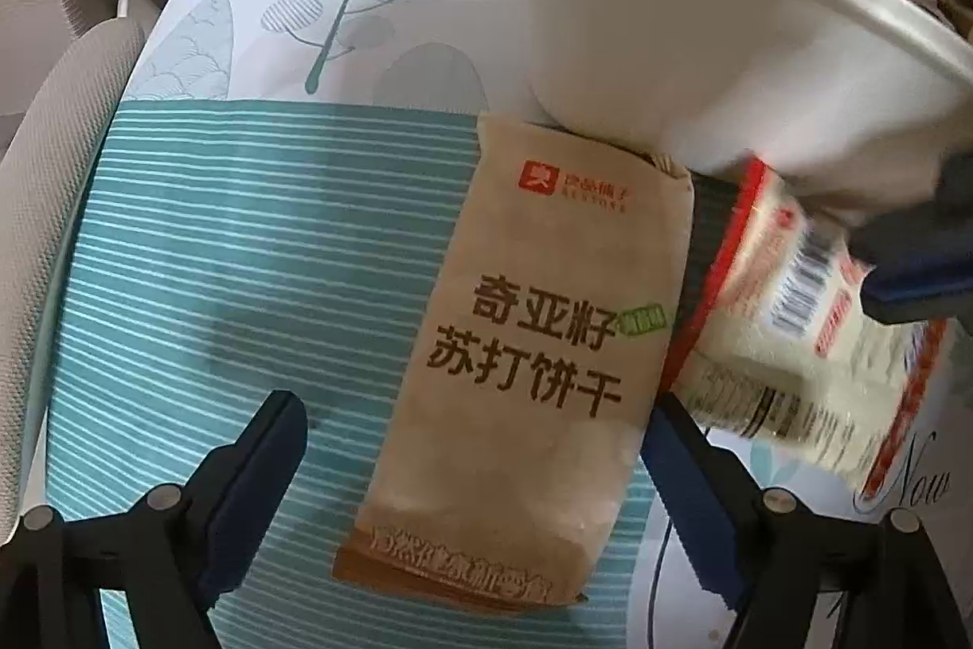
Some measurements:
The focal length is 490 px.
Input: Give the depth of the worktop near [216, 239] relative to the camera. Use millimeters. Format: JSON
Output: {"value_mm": 123}
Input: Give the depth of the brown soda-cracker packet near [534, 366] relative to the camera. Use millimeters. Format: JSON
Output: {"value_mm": 108}
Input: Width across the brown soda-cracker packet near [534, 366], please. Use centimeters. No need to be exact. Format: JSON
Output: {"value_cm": 6}
